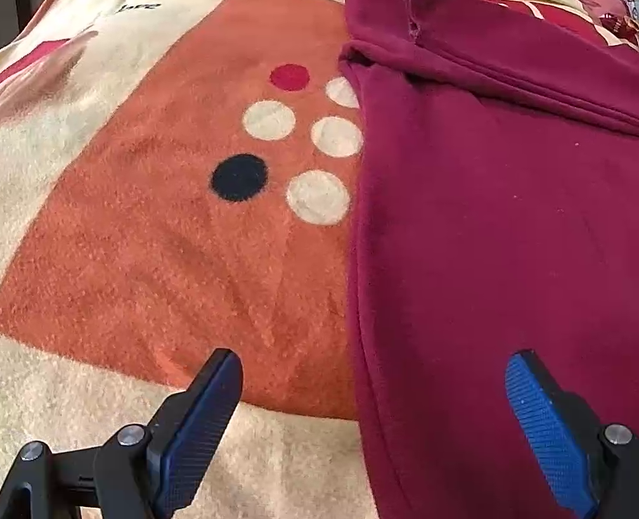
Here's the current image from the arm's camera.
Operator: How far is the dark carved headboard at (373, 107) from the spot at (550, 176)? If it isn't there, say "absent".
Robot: absent
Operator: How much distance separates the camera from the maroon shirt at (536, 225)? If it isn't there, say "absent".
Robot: It's 182 mm away.
